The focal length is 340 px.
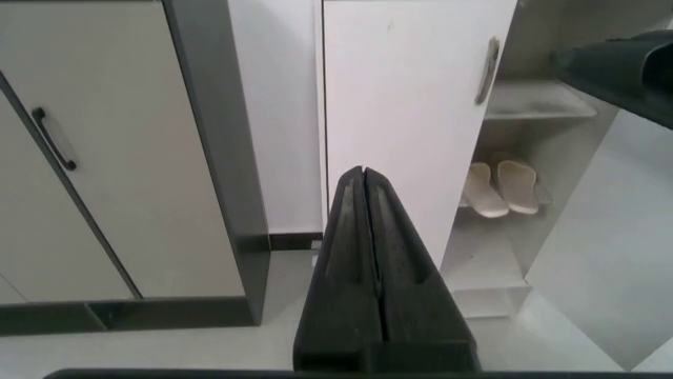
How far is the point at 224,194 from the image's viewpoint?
0.627 m

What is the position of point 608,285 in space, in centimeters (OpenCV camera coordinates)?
(50.5, 17.2, 63.7)

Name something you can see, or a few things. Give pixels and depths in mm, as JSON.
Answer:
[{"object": "pale slippers", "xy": [503, 188], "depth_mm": 750}, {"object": "shelf", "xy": [531, 100], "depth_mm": 655}, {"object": "floor", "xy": [557, 345], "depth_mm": 859}]

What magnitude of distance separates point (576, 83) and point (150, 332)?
1.020m

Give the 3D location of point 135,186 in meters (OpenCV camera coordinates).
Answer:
(-0.337, -0.009, 0.596)

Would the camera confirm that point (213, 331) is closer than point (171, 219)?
No

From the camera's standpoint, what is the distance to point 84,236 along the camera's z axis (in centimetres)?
67.3

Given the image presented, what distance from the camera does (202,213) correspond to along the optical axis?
0.636 m

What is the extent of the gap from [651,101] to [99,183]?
29.10 inches

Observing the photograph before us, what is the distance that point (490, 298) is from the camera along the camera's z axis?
930mm

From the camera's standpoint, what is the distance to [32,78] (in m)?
0.477

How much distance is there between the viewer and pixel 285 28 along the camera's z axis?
27.92 inches

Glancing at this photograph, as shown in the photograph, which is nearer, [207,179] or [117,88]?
[117,88]

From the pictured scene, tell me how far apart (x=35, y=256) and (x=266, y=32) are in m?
0.654

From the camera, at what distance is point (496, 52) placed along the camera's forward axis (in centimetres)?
46.6

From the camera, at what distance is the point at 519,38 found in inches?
28.25

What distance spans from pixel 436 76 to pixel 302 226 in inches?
26.55

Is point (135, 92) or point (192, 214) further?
point (192, 214)
